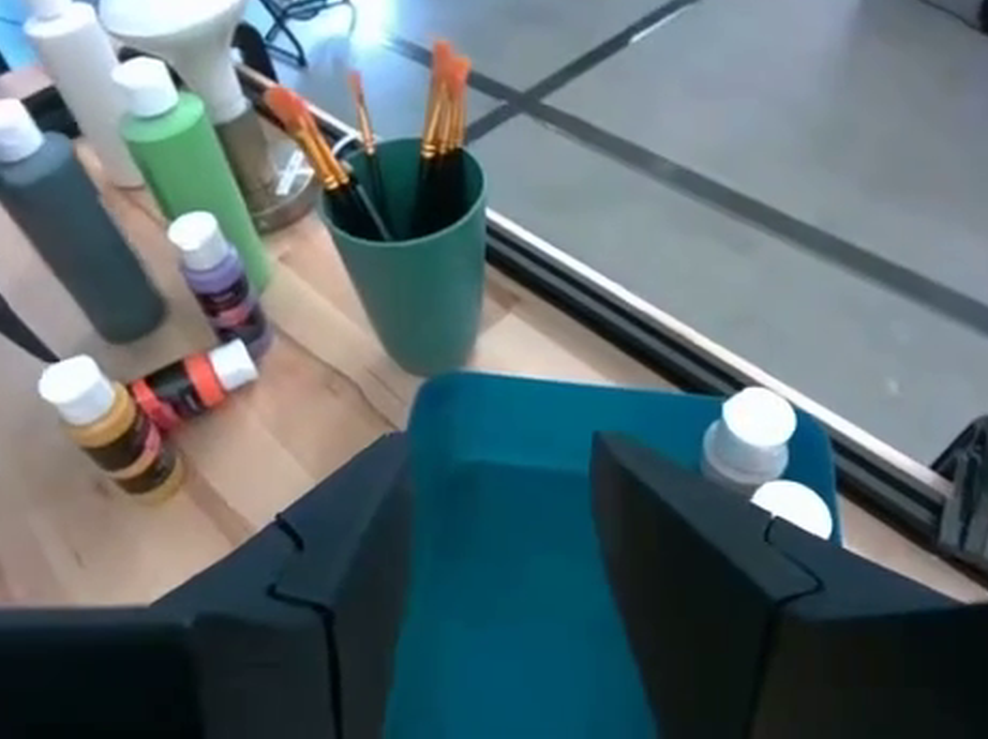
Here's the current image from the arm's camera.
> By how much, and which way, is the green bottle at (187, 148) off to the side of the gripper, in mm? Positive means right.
-159
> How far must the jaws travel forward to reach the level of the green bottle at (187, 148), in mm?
311
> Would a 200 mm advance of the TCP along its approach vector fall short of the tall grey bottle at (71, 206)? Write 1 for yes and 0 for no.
1
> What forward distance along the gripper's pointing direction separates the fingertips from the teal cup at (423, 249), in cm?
22.7
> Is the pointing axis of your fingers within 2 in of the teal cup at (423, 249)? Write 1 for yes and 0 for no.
1
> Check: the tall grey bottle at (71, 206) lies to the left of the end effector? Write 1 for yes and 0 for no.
1
